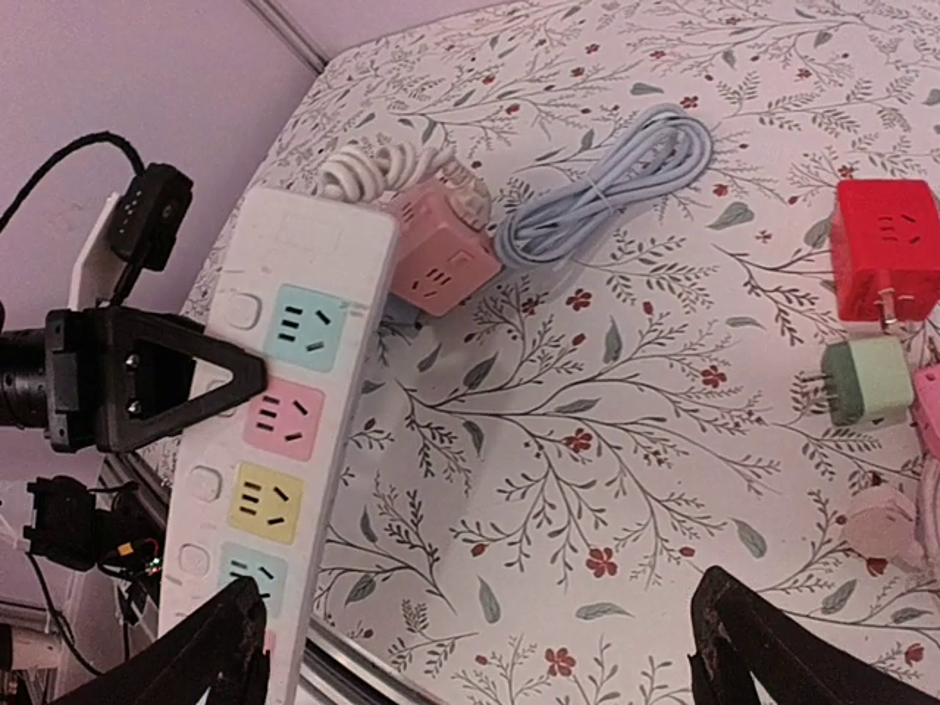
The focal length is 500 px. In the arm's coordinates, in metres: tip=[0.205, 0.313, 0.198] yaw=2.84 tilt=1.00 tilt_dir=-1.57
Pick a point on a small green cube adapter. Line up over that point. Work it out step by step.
Small green cube adapter: pixel (867, 370)
Where the gripper would land: (626, 593)
Error right in the picture ≈ 0.149 m
Error up in the picture ≈ 0.084 m
Picture right, in the arm's axes = (cos(yaw), sin(yaw)) = (cos(2.84), sin(2.84)) = (-0.955, 0.297)
Picture up, in the arm's axes = (-sin(yaw), cos(yaw)) = (-0.297, -0.955)
Move = error right * picture right + error up * picture up = 0.149 * (-0.955, 0.297) + 0.084 * (-0.297, -0.955) = (-0.167, -0.036) m
New position = tip + move = (0.205, 0.313) + (-0.167, -0.036) = (0.038, 0.277) m
Length of the move = sqrt((-0.167)^2 + (-0.036)^2) = 0.171 m
Lined up to begin with (within 0.02 m)? 0.171 >= 0.02, so no
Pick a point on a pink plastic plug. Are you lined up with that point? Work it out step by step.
Pink plastic plug: pixel (448, 260)
Where the gripper would land: (626, 593)
Error right in the picture ≈ -0.066 m
Error up in the picture ≈ 0.193 m
Picture right, in the arm's axes = (cos(yaw), sin(yaw)) = (cos(2.84), sin(2.84)) = (-0.955, 0.297)
Picture up, in the arm's axes = (-sin(yaw), cos(yaw)) = (-0.297, -0.955)
Move = error right * picture right + error up * picture up = -0.066 * (-0.955, 0.297) + 0.193 * (-0.297, -0.955) = (0.006, -0.204) m
New position = tip + move = (0.205, 0.313) + (0.006, -0.204) = (0.211, 0.109) m
Length of the move = sqrt(0.006^2 + (-0.204)^2) = 0.204 m
Lined up (within 0.02 m)? 0.204 >= 0.02, so no
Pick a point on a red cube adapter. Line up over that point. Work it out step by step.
Red cube adapter: pixel (886, 221)
Where the gripper would land: (626, 593)
Error right in the picture ≈ 0.181 m
Error up in the picture ≈ 0.146 m
Picture right, in the arm's axes = (cos(yaw), sin(yaw)) = (cos(2.84), sin(2.84)) = (-0.955, 0.297)
Picture up, in the arm's axes = (-sin(yaw), cos(yaw)) = (-0.297, -0.955)
Move = error right * picture right + error up * picture up = 0.181 * (-0.955, 0.297) + 0.146 * (-0.297, -0.955) = (-0.216, -0.086) m
New position = tip + move = (0.205, 0.313) + (-0.216, -0.086) = (-0.011, 0.227) m
Length of the move = sqrt((-0.216)^2 + (-0.086)^2) = 0.232 m
Lined up to begin with (within 0.02 m)? 0.232 >= 0.02, so no
